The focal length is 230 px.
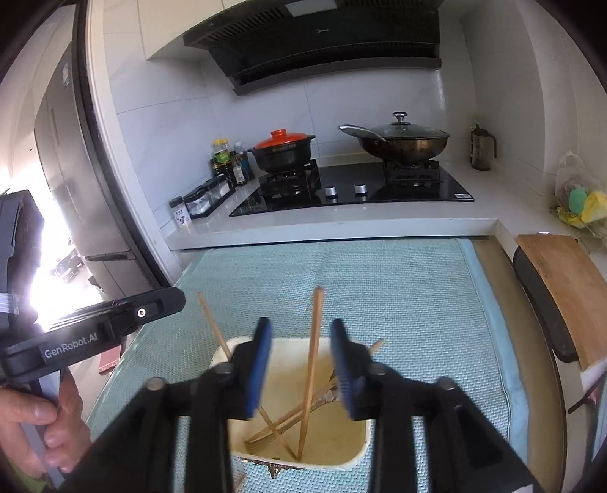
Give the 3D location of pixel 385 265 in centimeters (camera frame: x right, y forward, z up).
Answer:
(18.2, 47.1, -0.6)

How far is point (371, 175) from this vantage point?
2.501 feet

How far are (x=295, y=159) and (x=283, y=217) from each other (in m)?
0.26

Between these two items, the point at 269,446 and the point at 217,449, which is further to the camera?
the point at 269,446

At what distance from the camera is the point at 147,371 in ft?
1.20

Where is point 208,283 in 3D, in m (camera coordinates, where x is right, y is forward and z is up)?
(-0.234, 0.563, -0.053)

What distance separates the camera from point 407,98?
727mm

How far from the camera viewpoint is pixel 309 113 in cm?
88.7

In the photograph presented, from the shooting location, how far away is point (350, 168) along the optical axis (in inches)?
34.88

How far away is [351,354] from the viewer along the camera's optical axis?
90 millimetres

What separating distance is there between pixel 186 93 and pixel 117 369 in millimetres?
1080

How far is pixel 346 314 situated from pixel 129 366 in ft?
1.58

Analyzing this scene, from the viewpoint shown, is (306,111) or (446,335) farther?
(306,111)

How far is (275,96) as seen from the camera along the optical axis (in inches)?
33.88

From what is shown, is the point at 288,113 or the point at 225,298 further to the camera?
the point at 288,113

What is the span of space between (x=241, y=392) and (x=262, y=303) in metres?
0.41

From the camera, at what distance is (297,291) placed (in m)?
0.48

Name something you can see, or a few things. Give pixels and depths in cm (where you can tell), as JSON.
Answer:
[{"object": "teal mat", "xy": [398, 273], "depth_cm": 44.4}, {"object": "cutting board", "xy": [565, 281]}, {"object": "cream utensil holder", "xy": [357, 453]}]
